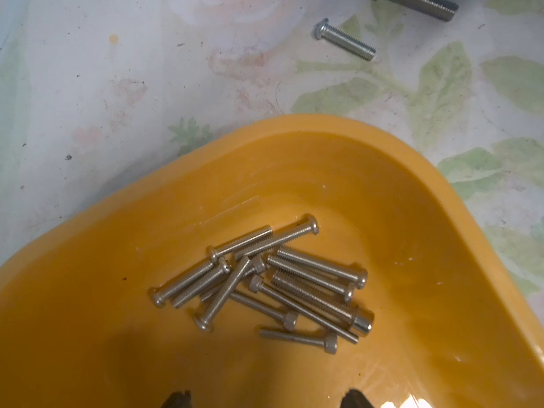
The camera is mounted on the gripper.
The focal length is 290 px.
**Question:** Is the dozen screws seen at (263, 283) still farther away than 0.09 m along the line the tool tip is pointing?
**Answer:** No

